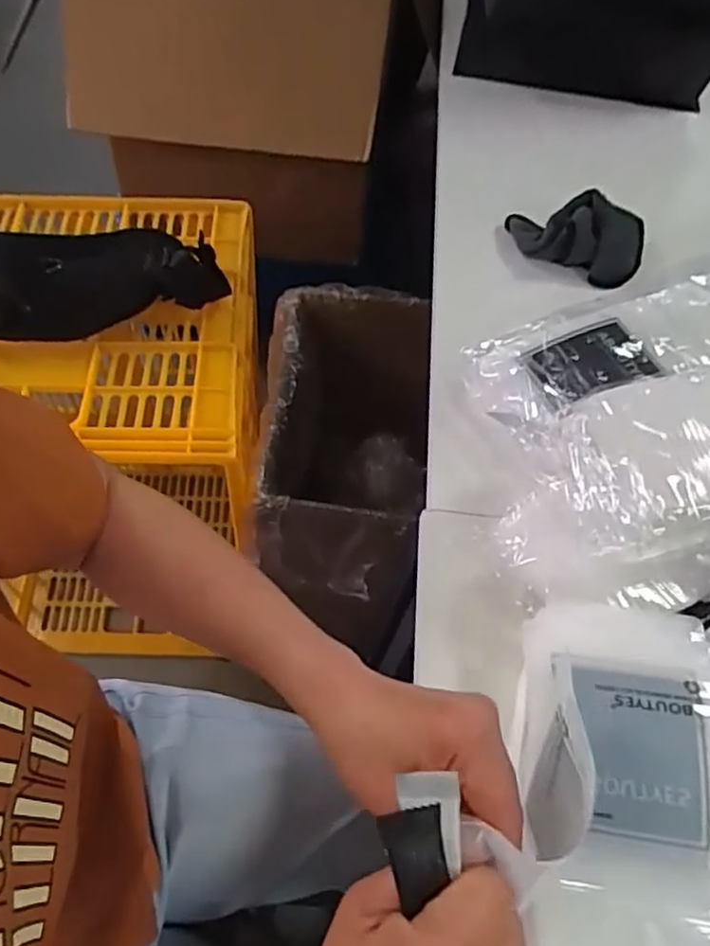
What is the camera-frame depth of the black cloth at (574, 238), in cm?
65.1
